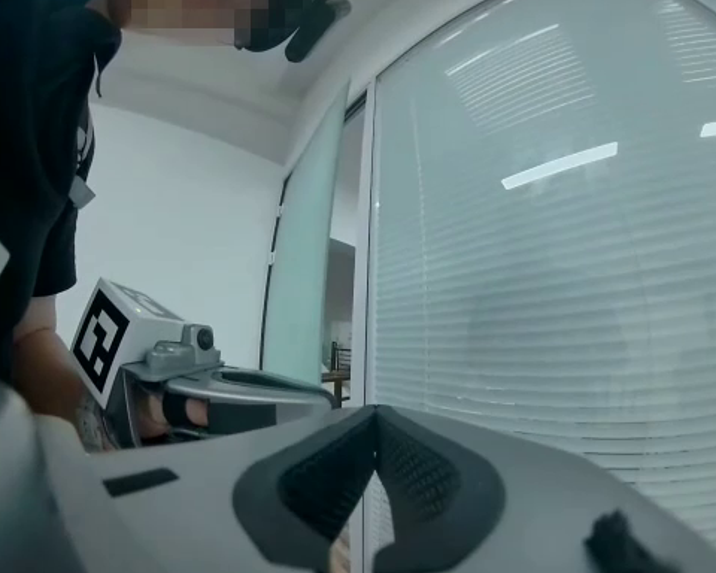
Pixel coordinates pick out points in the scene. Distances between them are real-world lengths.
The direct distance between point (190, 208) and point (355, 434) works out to 171 cm.
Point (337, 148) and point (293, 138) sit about 124 cm from each other.
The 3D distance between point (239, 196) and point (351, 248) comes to 119 cm.
